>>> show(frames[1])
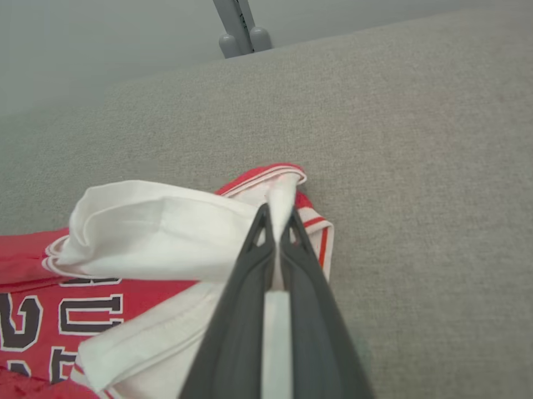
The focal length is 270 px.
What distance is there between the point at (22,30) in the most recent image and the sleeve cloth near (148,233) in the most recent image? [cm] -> About 77.4 centimetres.
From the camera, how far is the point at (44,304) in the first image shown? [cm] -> 21.1 centimetres from the camera.
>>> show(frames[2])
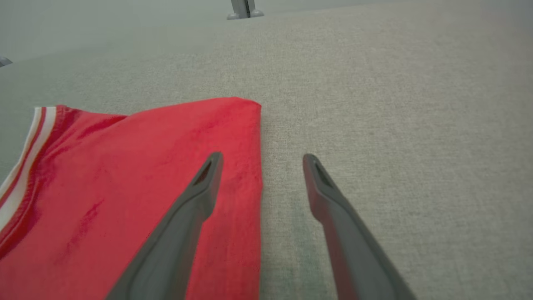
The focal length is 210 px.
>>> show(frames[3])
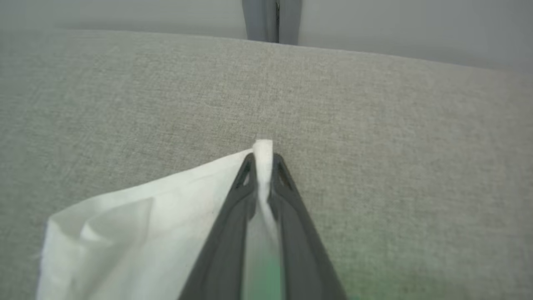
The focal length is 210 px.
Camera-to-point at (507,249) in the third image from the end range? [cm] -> 14.5 centimetres, roughly.
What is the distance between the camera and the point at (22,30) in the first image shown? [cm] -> It's roughly 59.7 centimetres from the lens.
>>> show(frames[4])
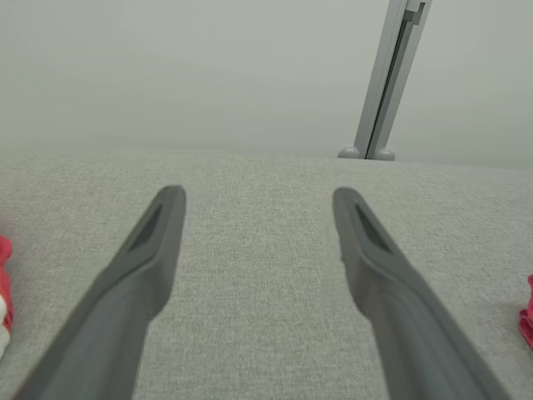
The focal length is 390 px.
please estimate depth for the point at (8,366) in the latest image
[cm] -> That's 19.4 centimetres.
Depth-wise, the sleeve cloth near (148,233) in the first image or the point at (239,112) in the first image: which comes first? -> Closer: the sleeve cloth near (148,233) in the first image
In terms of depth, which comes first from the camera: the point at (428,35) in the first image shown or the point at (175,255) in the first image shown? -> The nearer one is the point at (175,255) in the first image shown.
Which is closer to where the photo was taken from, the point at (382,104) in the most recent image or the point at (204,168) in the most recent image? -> I'd say the point at (204,168) in the most recent image.
